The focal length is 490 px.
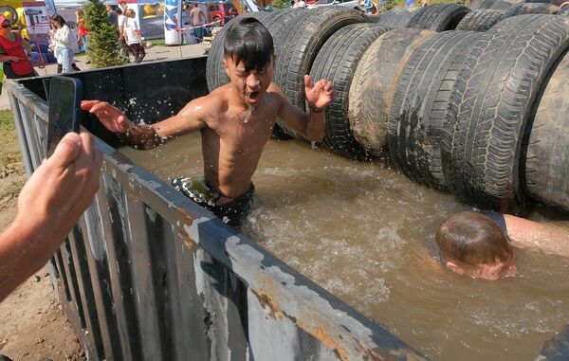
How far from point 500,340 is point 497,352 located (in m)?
0.09

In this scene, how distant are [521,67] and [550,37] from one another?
0.34 m

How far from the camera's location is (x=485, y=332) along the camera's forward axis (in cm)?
240

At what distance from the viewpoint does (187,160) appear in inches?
195

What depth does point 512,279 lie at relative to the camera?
280cm

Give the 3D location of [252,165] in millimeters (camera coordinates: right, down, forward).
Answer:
(-225, -107, 3439)

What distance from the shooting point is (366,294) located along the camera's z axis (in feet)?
8.98

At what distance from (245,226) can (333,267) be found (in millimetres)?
783

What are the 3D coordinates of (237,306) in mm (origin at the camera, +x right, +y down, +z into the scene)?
(-124, 332, 1279)

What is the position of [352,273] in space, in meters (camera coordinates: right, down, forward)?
(0.41, 0.56, 2.93)

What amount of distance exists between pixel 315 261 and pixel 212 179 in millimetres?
927

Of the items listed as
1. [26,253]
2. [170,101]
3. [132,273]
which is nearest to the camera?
[26,253]

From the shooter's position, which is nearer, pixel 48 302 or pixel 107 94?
pixel 48 302

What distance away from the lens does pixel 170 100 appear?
525cm

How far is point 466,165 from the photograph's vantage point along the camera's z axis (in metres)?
3.31

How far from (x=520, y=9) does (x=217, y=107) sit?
7019 mm

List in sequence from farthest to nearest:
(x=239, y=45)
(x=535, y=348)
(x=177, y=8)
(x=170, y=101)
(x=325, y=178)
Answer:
(x=177, y=8)
(x=170, y=101)
(x=325, y=178)
(x=239, y=45)
(x=535, y=348)

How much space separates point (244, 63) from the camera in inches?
108

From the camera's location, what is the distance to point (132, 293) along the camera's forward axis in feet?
6.27

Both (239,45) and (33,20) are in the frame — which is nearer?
(239,45)

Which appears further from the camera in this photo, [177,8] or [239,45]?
[177,8]

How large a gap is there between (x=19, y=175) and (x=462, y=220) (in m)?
5.08

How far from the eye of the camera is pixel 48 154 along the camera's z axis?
4.55 ft
